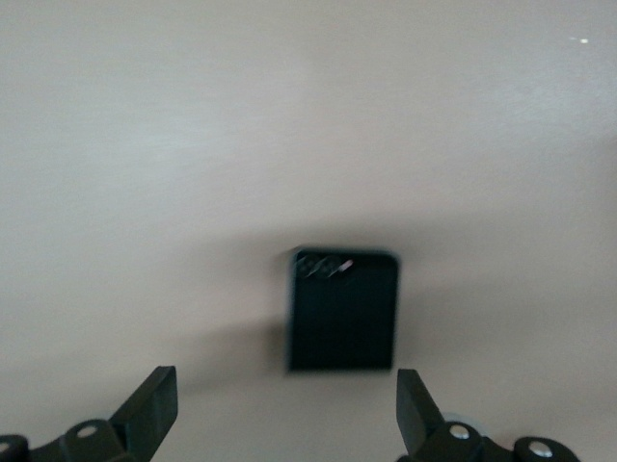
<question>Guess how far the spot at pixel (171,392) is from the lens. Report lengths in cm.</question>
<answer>I'd say 14.4 cm.</answer>
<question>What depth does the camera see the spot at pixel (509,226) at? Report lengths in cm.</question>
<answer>It's roughly 26.3 cm from the lens.</answer>
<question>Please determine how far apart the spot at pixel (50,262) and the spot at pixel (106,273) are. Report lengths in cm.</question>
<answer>Straight line: 3.3 cm.</answer>
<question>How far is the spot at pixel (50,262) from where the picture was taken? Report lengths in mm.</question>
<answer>About 227 mm from the camera.</answer>
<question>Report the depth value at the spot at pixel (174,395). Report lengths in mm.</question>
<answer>I'd say 148 mm.</answer>
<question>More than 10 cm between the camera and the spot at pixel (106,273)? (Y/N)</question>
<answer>Y</answer>
